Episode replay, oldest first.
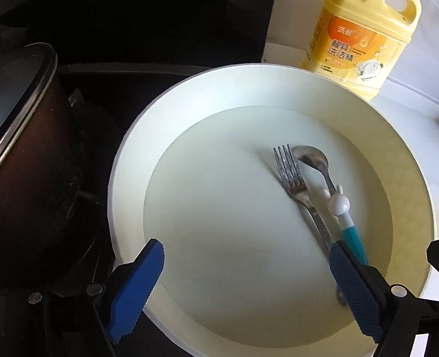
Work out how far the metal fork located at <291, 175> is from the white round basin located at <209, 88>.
12.4 centimeters
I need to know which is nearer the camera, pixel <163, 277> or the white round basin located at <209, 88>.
pixel <163, 277>
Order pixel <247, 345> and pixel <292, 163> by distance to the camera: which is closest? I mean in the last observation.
pixel <247, 345>
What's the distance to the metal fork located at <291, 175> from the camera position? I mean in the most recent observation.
22.3 centimeters
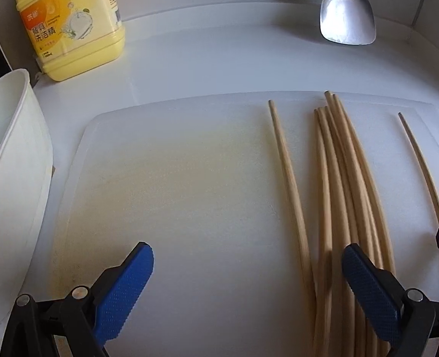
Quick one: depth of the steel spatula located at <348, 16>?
22.6 centimeters
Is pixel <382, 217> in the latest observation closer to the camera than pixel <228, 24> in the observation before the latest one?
yep
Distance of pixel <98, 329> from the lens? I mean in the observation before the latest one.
5.4 centimeters
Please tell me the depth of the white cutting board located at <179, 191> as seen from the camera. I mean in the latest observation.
14.6 centimeters
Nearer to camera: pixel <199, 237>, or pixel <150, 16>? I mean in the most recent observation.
pixel <199, 237>
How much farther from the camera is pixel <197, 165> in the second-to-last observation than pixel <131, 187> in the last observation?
7.8 centimeters
